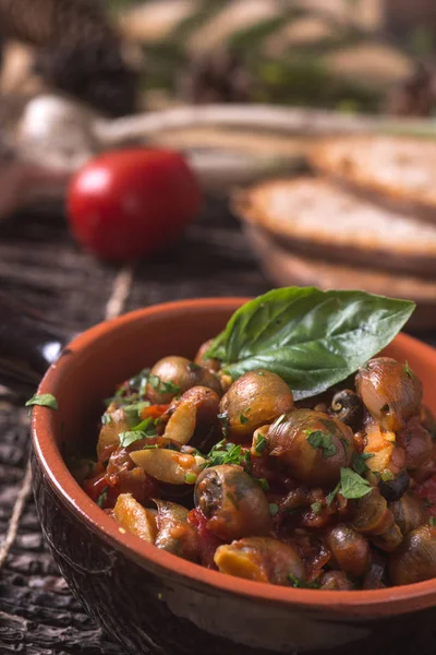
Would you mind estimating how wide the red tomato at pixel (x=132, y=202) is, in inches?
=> About 2 inches.
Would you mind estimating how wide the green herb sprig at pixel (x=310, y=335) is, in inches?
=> About 1 inch.
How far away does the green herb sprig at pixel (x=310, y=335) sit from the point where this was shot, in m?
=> About 0.36 meters from the camera.
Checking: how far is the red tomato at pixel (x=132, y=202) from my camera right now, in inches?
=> Its depth is about 23 inches.
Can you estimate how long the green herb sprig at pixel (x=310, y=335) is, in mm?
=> Roughly 57 millimeters at its longest.
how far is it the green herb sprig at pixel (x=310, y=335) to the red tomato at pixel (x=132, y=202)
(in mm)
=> Around 242 millimeters, point to point.
